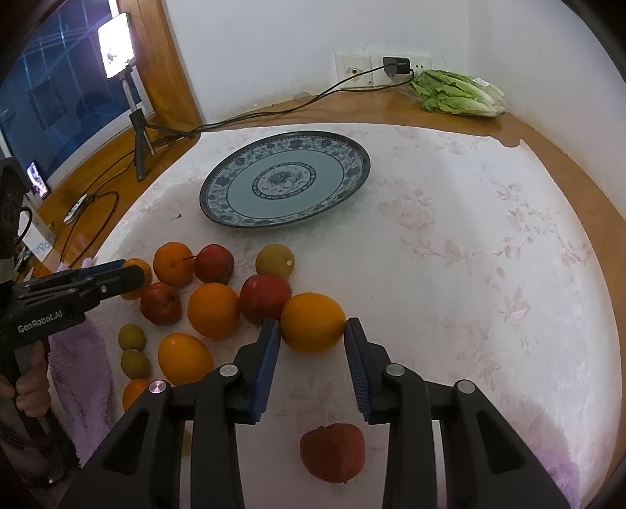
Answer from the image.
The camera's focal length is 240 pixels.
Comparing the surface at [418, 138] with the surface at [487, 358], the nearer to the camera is the surface at [487, 358].
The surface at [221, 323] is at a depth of 131 mm.
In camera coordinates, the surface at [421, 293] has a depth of 147 mm.
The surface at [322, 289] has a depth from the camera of 161 mm.
